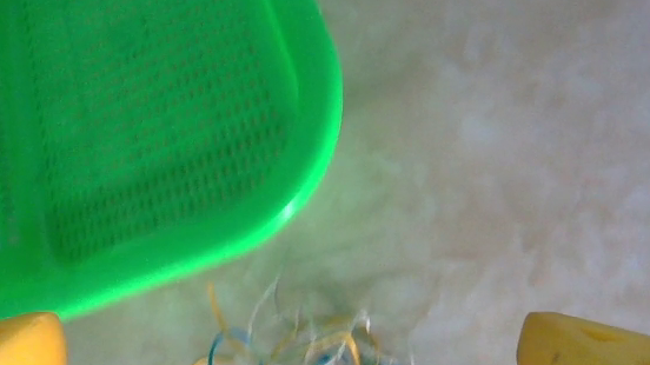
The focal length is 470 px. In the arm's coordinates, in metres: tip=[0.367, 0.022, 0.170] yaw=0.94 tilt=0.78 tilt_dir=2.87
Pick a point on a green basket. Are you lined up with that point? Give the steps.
Green basket: at (128, 83)
Where the gripper would land if lowered vertically: (391, 308)
Offset right in the image ≈ -0.168 m
Offset up in the image ≈ 0.146 m
Image right, in the arm's axes = (cos(yaw), sin(yaw)) = (cos(0.94), sin(0.94)) = (0.590, 0.808)
Image up, in the arm's axes = (-sin(yaw), cos(yaw)) = (-0.808, 0.590)
Move = offset right × image right + offset up × image up = -0.168 × (0.590, 0.808) + 0.146 × (-0.808, 0.590) = (-0.217, -0.050) m
Target = tip + move = (0.367, 0.022) + (-0.217, -0.050) = (0.150, -0.028) m
Length of the move = √((-0.217)² + (-0.050)²) = 0.223 m
Lined up (within 0.02 m)? 0.223 ≥ 0.02, so no
